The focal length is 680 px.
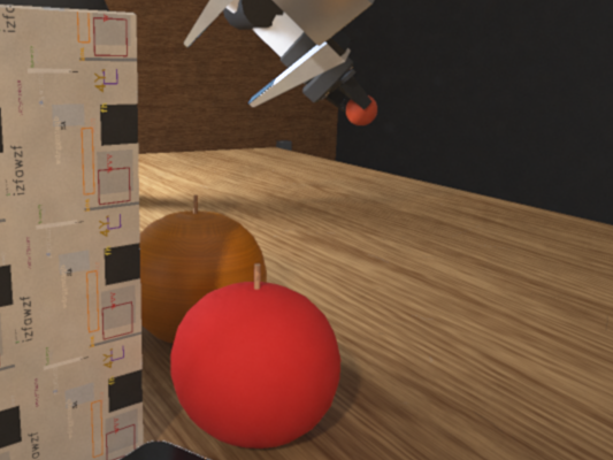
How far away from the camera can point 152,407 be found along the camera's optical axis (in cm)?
30.8

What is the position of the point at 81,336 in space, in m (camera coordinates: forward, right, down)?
(0.238, -0.082, 0.039)

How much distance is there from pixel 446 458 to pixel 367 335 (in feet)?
0.420

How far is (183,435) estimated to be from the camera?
28.7 cm

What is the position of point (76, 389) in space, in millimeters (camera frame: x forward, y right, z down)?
(241, -85, 59)

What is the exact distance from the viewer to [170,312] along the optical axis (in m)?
0.342

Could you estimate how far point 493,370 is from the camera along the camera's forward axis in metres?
0.371

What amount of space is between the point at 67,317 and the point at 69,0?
0.232 m

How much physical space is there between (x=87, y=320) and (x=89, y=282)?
0.014 m

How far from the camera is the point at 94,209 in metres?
0.232

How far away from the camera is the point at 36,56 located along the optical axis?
20.7 centimetres

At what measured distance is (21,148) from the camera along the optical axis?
20.9 cm

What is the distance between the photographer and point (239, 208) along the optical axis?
0.738m

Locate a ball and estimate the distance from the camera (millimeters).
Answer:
(361, 114), 866 millimeters
